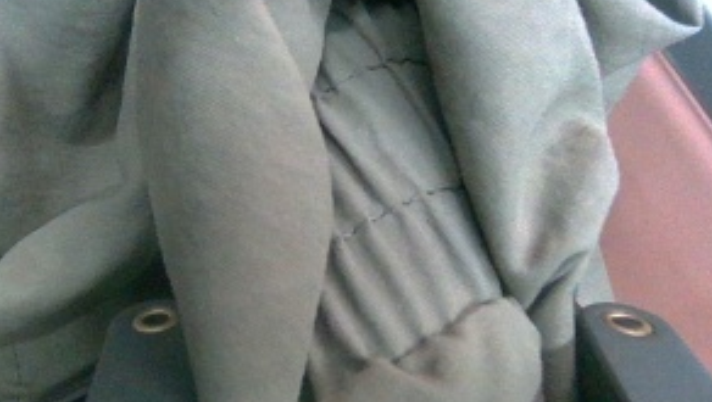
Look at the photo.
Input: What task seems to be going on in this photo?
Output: A gripper seems to be handling a grey-green piece of clothing or fabric.
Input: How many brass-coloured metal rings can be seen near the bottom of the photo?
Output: Two rings
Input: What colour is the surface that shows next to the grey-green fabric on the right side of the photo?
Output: Pinkish red
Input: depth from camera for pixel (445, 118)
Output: approx. 7.9 centimetres
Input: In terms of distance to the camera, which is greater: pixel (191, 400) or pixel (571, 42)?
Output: pixel (571, 42)
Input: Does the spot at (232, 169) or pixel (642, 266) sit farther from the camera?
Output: pixel (642, 266)
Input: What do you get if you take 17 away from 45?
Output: Taking 17 away from 45 leaves 28.
